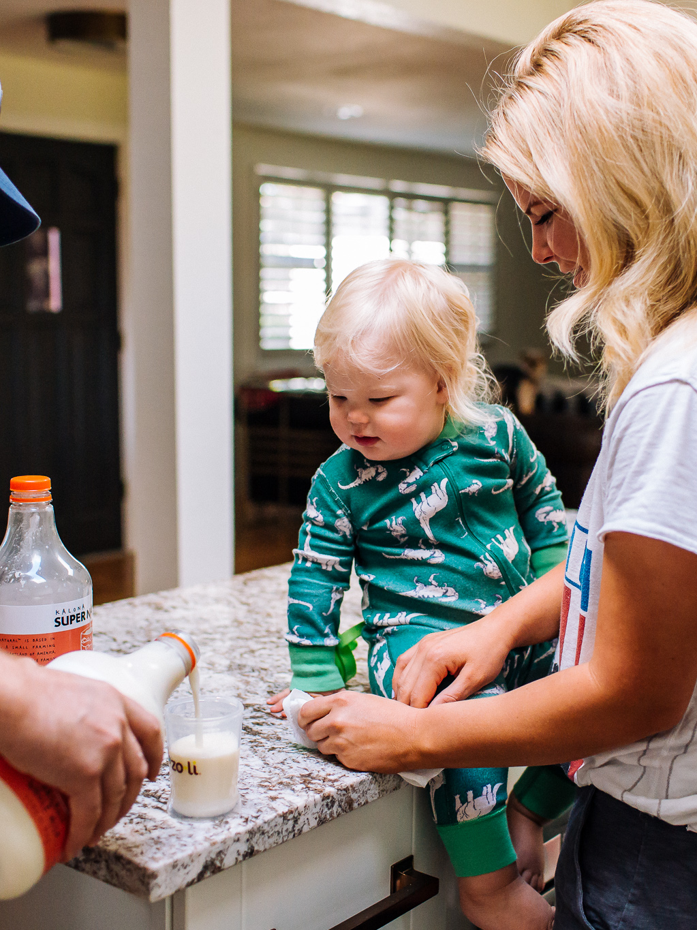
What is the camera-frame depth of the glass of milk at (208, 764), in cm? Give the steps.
Opposite edges: (203, 697), (203, 817)
Actual span across the view ≈ 9.8 cm
Apparent span = 817 − 697 = 120 px
Focal length ≈ 1030 px
Distance from the camera = focal length × actual span / apparent span = 1030 × 9.8 / 120 = 84.1 cm
